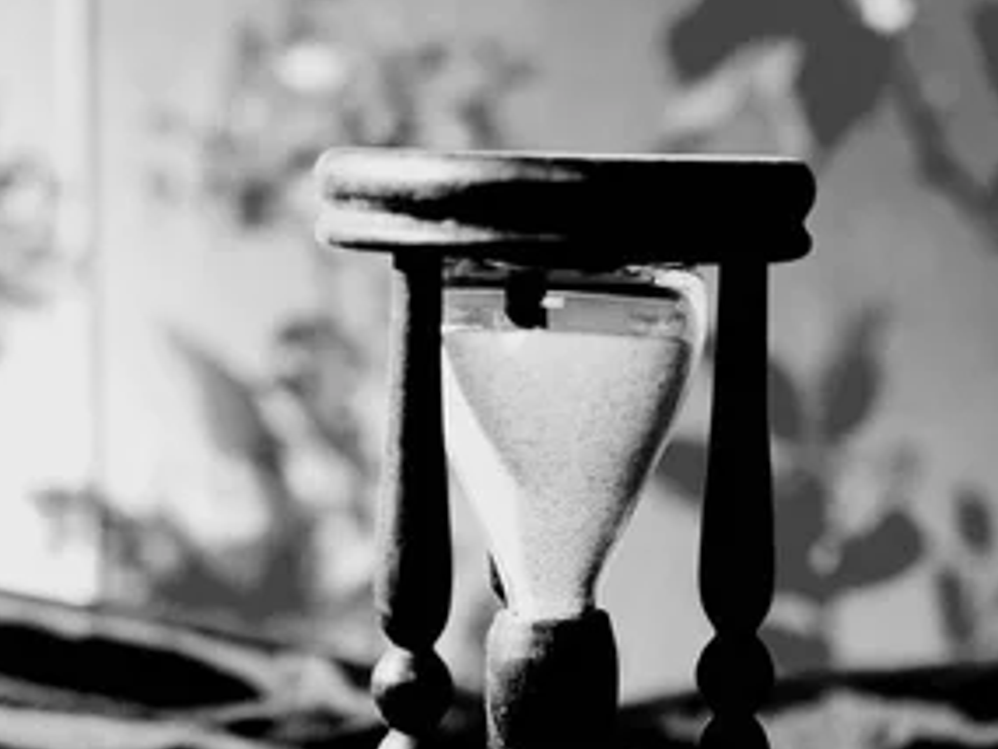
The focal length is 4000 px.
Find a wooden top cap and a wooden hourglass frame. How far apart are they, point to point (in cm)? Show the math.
Wooden top cap: at (565, 208), depth ≈ 57.2 cm
Wooden hourglass frame: at (411, 677), depth ≈ 59.6 cm
Difference in the image plane ≈ 7.1 cm
Depth difference = 59.6 - 57.2 = 2.4 cm
Total distance = √(difference in the image plane² + depth difference²) = √(7.1² + 2.4²) = 7.5 cm
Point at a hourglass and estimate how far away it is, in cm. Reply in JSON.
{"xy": [551, 498], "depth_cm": 59.9}
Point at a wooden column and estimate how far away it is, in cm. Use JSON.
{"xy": [411, 680], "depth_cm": 59.6}
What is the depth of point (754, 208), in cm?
58.2
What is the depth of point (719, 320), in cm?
59.8
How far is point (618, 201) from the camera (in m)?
0.572
